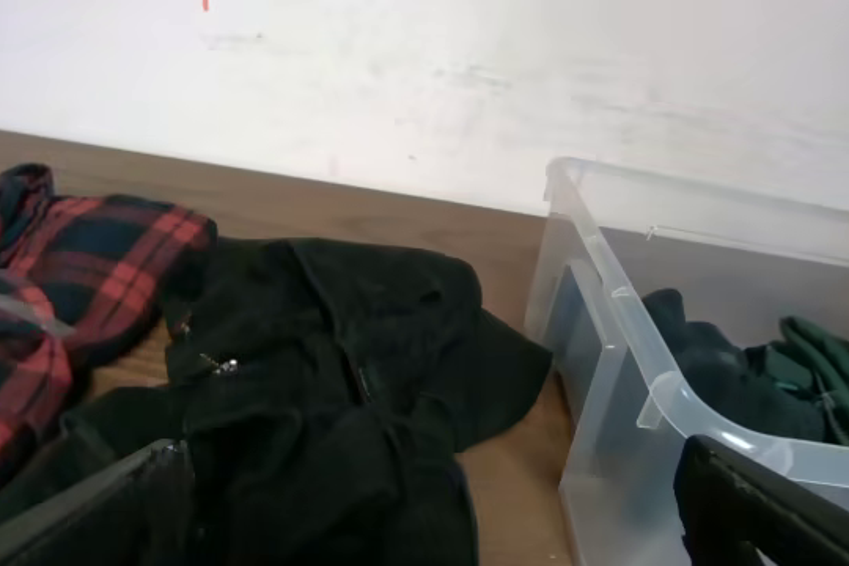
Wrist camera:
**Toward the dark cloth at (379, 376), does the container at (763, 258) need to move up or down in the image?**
down

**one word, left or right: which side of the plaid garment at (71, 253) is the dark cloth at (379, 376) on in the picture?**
right

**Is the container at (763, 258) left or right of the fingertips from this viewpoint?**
right

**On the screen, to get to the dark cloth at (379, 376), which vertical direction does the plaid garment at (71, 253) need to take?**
down

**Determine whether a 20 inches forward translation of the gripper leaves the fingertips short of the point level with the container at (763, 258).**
no

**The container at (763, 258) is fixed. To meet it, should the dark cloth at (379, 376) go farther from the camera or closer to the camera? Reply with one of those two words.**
farther

